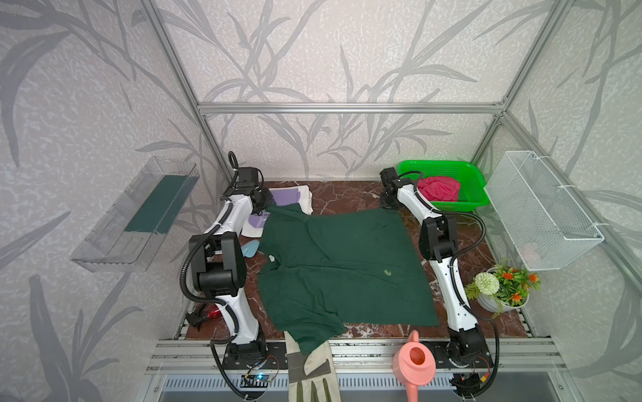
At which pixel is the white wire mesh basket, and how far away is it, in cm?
(559, 236), 61.2 cm
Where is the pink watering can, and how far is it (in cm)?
(414, 364), 63.5 cm
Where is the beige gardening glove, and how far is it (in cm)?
(313, 377), 71.1 cm
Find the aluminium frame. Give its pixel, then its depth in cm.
(515, 356), 76.6 cm
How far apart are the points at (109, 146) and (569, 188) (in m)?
1.24
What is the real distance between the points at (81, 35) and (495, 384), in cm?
137.1
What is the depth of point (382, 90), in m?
0.95
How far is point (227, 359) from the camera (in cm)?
73.7
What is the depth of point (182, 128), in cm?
91.8
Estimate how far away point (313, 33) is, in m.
0.80
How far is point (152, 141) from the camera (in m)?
0.77
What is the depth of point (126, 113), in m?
0.67
